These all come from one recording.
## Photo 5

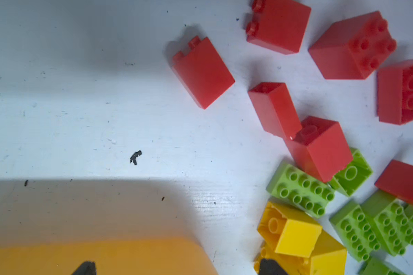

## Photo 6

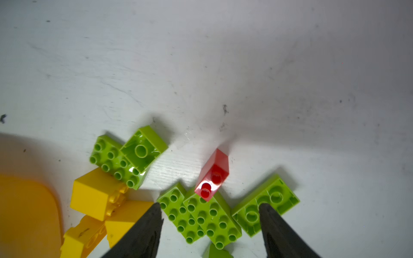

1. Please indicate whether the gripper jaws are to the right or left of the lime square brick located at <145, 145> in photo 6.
right
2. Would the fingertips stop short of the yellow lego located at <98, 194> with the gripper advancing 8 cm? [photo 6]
no
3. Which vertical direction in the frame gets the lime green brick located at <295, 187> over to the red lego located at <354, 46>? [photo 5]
up
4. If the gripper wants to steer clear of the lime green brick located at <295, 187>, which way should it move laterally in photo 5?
left
